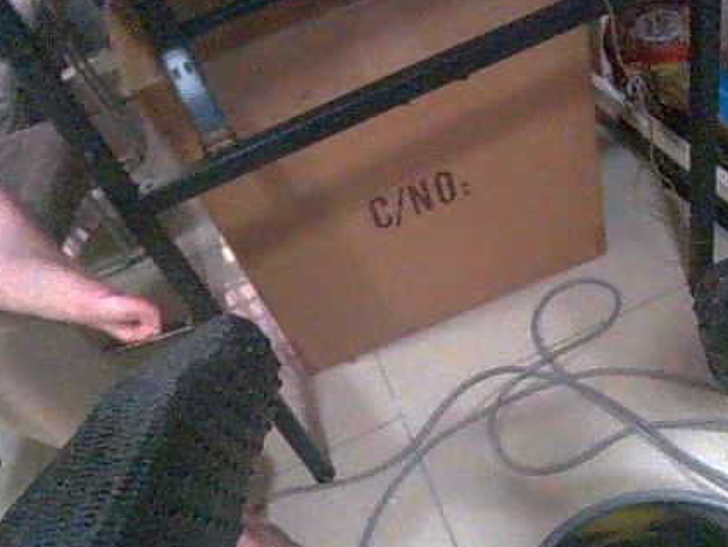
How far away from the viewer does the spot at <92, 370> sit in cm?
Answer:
63.5
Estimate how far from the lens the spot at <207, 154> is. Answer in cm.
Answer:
61.9
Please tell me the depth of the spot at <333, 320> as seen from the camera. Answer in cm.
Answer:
94.8
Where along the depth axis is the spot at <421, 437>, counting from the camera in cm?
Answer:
89.6
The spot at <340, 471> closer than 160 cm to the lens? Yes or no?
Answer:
Yes.
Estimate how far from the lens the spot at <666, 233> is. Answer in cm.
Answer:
98.5
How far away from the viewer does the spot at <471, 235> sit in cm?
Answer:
90.6
